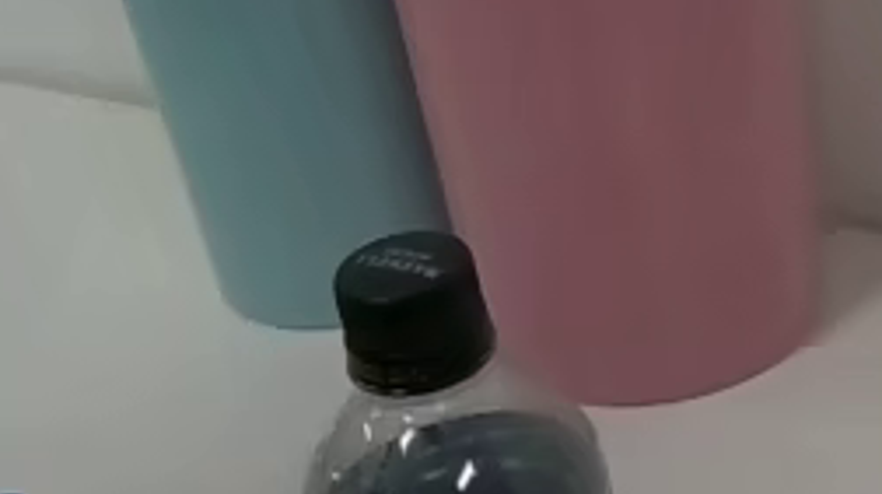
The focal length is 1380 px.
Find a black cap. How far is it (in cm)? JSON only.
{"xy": [414, 303], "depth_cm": 27.8}
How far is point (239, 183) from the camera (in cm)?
61.7
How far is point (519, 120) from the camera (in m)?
0.500
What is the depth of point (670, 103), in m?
0.491
